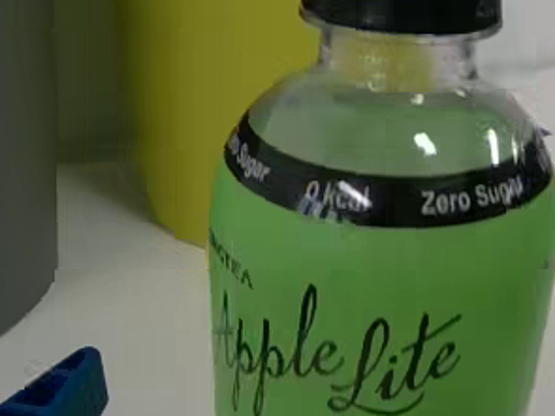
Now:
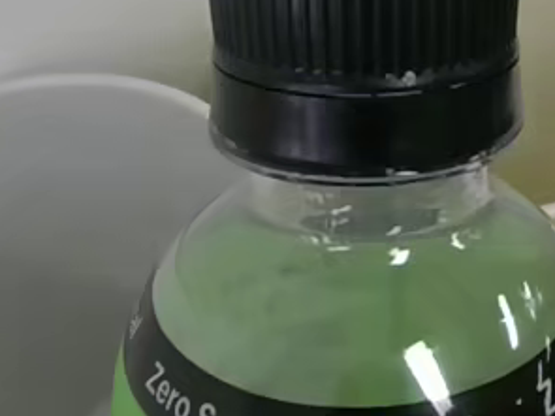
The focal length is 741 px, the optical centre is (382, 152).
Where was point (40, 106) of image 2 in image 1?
out of view
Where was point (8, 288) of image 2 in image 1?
out of view
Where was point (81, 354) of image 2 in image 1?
out of view
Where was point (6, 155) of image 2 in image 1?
out of view
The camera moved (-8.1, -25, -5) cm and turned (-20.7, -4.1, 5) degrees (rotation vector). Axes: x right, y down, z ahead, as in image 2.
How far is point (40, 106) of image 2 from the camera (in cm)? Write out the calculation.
Match in image 1: out of view, so can't triangulate
Estimated depth ≈ 30.3 cm
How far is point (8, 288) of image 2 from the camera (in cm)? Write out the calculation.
Match in image 1: out of view, so can't triangulate
Estimated depth ≈ 33.8 cm
